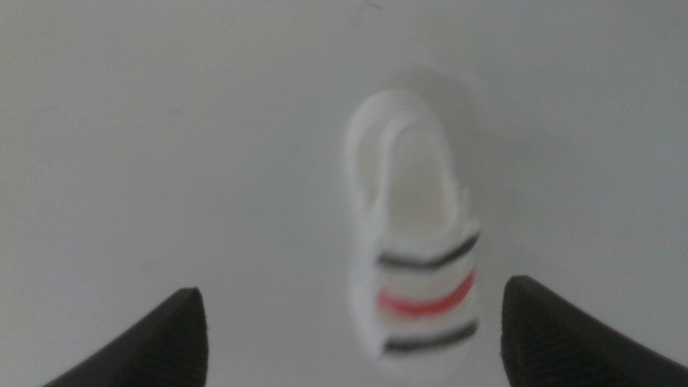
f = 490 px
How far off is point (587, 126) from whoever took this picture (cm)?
About 24.2 cm

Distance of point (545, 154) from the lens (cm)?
About 24.0 cm

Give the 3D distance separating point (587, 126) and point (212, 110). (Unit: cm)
About 18.1 cm

